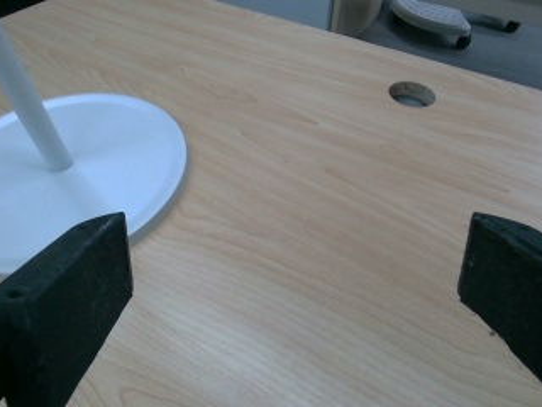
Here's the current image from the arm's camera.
Give me the depth of the spot at (312, 375). Measure in m. Tell me briefly.
The spot at (312, 375) sits about 0.212 m away.
Is the gap between the camera and the spot at (478, 121) smaller than 0.78 m? Return a boolean.
True
From where this photo was taken, how far away is the spot at (141, 312)? Measure in m. Tell me briefly.
Depth: 0.233 m.
What's the distance to the spot at (497, 194) from the camera position? Measure in m. Tell me briefly.
Roughly 0.306 m from the viewpoint.
